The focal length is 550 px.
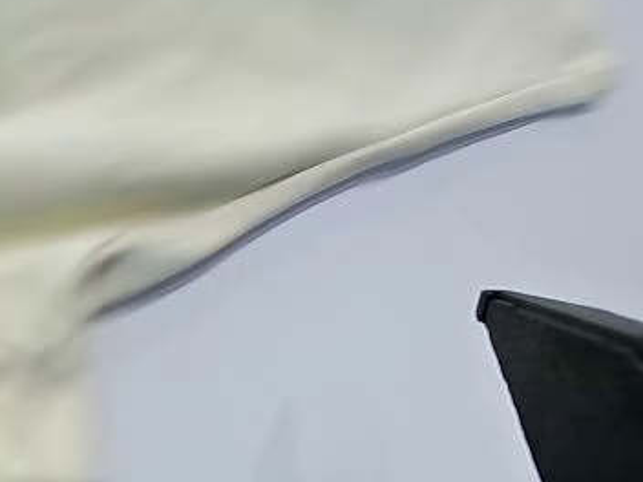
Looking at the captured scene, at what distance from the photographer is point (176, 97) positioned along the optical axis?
6.14 inches

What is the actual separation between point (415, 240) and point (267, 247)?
6.1 centimetres

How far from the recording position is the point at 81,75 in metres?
0.14

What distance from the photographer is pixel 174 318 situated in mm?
151

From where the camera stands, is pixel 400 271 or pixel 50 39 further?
pixel 400 271

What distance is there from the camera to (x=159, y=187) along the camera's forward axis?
5.93 inches

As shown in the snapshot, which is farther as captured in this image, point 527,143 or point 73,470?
point 527,143

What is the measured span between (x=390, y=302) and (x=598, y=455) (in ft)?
0.40

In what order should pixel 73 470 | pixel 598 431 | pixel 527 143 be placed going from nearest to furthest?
pixel 598 431
pixel 73 470
pixel 527 143

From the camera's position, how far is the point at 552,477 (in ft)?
0.28

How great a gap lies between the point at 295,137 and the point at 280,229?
2.9 centimetres

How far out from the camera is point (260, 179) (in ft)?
0.56

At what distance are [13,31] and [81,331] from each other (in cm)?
7.7

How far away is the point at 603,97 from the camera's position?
10.79 inches

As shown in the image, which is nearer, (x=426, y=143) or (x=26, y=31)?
(x=26, y=31)

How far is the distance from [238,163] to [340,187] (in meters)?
0.04

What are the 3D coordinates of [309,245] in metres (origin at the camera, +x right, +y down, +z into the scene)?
(-0.004, 0.002, 0.180)

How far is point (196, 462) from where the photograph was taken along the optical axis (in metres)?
0.15

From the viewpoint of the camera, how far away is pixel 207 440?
0.15m

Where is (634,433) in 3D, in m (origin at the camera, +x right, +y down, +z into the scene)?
(0.035, 0.022, 0.071)

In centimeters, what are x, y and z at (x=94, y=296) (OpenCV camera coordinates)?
(-6.0, 1.5, 13.8)

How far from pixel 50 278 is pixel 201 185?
5.1 centimetres

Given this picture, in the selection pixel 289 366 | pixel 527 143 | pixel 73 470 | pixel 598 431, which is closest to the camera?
pixel 598 431
